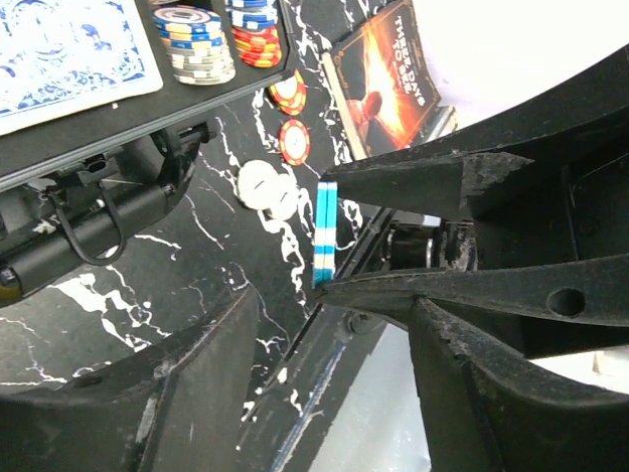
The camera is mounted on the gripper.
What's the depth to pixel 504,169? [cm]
15.5 centimetres
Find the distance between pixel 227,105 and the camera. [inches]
12.9 inches
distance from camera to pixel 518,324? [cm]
15.5 centimetres
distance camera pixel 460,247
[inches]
18.6 inches
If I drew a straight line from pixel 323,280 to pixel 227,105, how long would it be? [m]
0.221 metres
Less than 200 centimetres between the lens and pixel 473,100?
yep
